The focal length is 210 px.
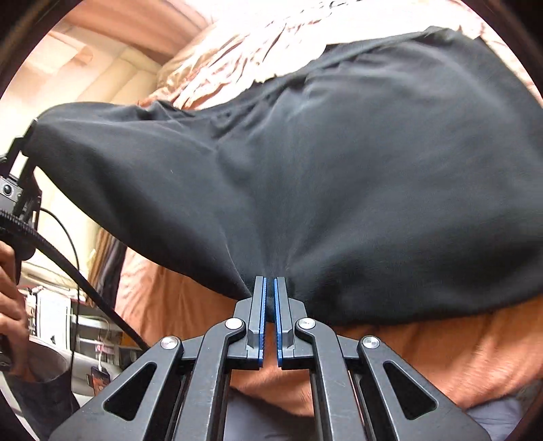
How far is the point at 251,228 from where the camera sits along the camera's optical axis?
0.579ft

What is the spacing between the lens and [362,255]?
0.12 meters

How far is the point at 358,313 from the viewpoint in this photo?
12.3 centimetres

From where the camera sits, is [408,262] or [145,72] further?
[145,72]

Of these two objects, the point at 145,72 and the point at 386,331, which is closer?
the point at 386,331

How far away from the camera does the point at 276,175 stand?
192mm

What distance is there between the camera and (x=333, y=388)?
0.05 metres

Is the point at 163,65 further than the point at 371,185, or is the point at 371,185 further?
the point at 163,65

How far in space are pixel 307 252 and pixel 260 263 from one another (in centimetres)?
3.7

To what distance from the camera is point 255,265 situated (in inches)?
6.30

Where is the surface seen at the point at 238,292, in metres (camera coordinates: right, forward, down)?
(-0.022, 0.152, 0.045)

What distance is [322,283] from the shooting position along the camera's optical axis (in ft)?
0.44

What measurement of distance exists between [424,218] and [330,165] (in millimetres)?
84

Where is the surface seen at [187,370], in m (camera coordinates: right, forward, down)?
(-0.030, 0.065, 0.053)

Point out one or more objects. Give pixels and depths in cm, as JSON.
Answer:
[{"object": "lifted black garment", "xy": [339, 176], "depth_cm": 15.3}]

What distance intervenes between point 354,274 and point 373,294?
0.059 ft

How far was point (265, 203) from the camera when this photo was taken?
18.6cm
